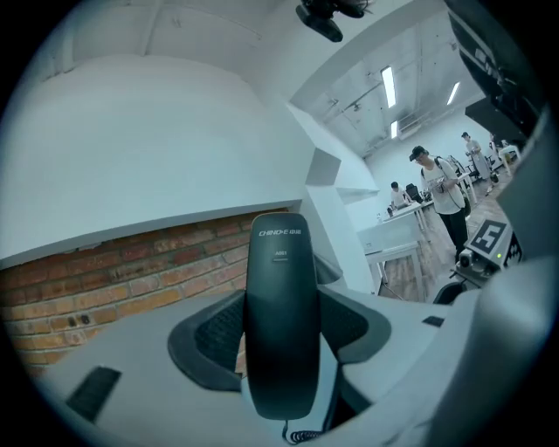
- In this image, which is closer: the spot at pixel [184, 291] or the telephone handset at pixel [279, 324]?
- The nearer to the camera, of the spot at pixel [184, 291] and the telephone handset at pixel [279, 324], is the telephone handset at pixel [279, 324].
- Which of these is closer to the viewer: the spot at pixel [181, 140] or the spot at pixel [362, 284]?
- Comparing the spot at pixel [181, 140] and the spot at pixel [362, 284], the smaller distance from the camera belongs to the spot at pixel [181, 140].
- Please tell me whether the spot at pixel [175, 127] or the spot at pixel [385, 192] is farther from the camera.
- As for the spot at pixel [175, 127] and the spot at pixel [385, 192], the farther away is the spot at pixel [385, 192].
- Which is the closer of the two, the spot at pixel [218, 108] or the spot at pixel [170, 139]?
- In the comparison between the spot at pixel [218, 108] and the spot at pixel [170, 139], the closer to the camera is the spot at pixel [170, 139].
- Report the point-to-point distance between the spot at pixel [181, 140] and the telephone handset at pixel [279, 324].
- The distance of the spot at pixel [181, 140] from the telephone handset at pixel [279, 324] is about 0.602 m.
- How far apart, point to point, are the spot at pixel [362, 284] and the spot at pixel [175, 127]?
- In the real scene, the spot at pixel [362, 284] and the spot at pixel [175, 127] are separated by 1.252 m, point to point.
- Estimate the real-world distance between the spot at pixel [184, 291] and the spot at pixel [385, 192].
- The actual distance between the spot at pixel [184, 291] and the spot at pixel [385, 192] is close to 5.542 m.
